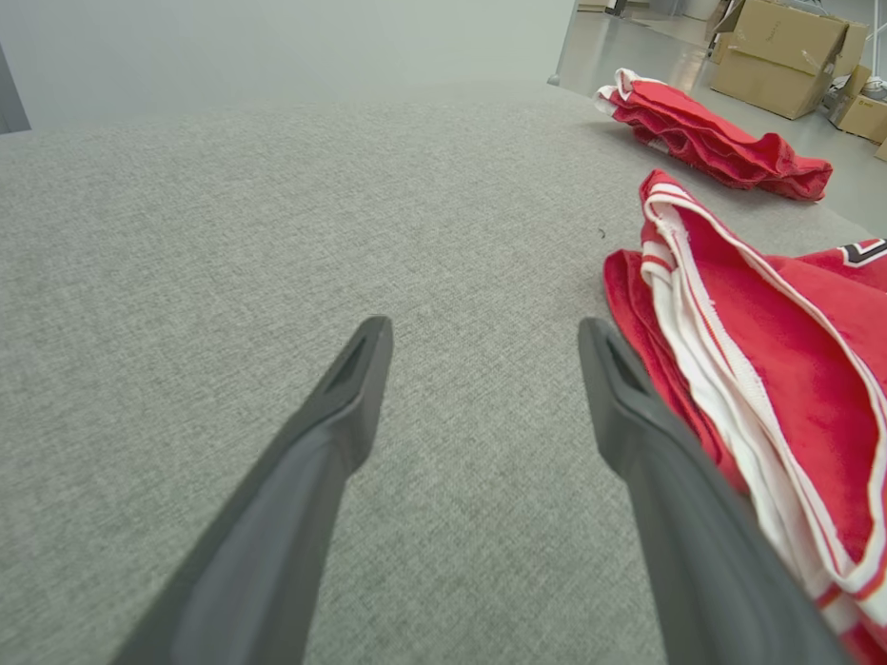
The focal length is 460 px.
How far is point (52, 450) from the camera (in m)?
0.115
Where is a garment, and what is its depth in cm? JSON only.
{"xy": [680, 128], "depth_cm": 34.9}
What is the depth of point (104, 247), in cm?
17.3
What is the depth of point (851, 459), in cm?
15.3
